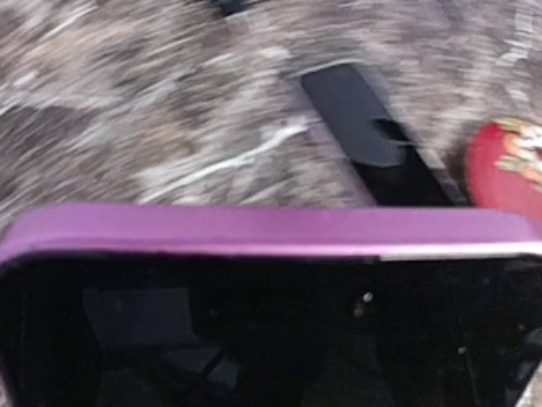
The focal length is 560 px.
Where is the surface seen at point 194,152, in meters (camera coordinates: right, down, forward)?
(-0.048, -0.032, 0.347)

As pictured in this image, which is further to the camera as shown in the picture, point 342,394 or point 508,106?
point 508,106

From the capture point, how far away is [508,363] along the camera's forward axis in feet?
0.21

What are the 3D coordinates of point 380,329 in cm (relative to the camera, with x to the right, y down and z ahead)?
(1.2, 1.4, 6.1)

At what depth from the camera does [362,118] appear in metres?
0.39

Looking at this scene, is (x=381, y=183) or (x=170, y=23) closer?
(x=381, y=183)

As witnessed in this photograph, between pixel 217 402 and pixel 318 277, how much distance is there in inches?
0.91

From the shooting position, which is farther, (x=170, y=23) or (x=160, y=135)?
(x=170, y=23)

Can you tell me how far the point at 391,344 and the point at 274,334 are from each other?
0.045 feet

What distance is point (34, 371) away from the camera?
0.202 ft

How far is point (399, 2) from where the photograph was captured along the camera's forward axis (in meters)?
0.50

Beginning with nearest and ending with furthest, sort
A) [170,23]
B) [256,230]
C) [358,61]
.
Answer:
[256,230] < [170,23] < [358,61]

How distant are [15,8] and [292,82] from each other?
0.684 ft

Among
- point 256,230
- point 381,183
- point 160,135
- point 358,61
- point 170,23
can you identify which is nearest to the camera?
point 256,230

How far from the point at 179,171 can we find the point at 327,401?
280 millimetres

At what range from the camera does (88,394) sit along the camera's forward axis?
0.213 feet

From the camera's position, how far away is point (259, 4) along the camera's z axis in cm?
43.5

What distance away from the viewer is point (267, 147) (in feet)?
1.20

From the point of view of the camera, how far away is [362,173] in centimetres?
36.7

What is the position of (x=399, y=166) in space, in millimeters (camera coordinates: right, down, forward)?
(89, -25, 380)

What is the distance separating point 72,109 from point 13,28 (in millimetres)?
85

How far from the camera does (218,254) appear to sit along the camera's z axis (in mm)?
56

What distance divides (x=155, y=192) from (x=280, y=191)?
7.9 centimetres
